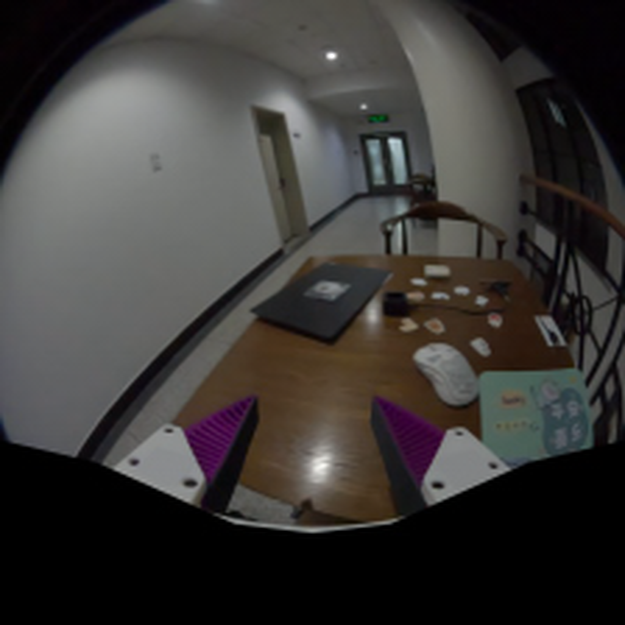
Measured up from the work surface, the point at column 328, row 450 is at 0 millimetres.
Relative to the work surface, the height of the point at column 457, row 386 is 30 millimetres.
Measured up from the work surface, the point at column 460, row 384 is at 31 millimetres.
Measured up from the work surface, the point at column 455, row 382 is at 33 millimetres.
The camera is 294 millimetres above the work surface.
